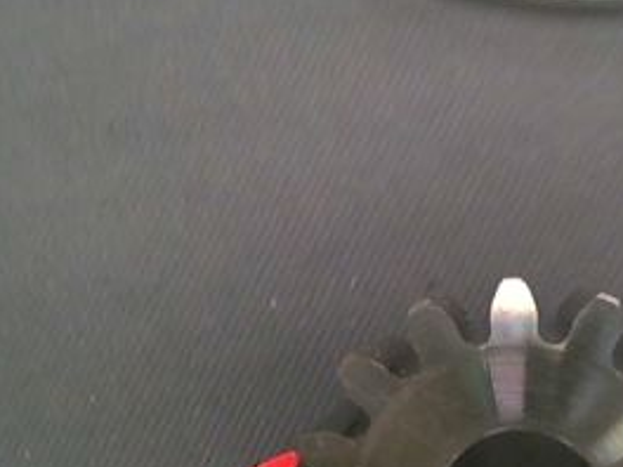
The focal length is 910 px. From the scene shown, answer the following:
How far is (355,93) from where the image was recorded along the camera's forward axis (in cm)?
12.6

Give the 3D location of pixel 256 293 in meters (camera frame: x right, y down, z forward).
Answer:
(-0.007, 0.008, 0.129)

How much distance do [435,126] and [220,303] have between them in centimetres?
3.9

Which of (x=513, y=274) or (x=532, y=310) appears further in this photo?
(x=513, y=274)

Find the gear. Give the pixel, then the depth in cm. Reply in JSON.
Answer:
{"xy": [605, 439], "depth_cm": 7.7}

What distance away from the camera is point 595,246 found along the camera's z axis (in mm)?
119

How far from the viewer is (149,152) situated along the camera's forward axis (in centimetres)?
13.2

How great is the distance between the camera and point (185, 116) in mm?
131

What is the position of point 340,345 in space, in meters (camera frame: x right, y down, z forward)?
(0.004, 0.016, 0.126)

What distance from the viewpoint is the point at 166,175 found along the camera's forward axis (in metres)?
0.131

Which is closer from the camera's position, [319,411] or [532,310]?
[532,310]

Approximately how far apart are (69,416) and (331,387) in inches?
1.50

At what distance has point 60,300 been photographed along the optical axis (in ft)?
0.441

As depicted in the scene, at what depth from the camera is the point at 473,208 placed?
123mm

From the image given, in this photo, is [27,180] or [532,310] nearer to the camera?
[532,310]

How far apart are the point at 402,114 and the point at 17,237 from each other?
0.188 feet

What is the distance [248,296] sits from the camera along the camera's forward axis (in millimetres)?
129
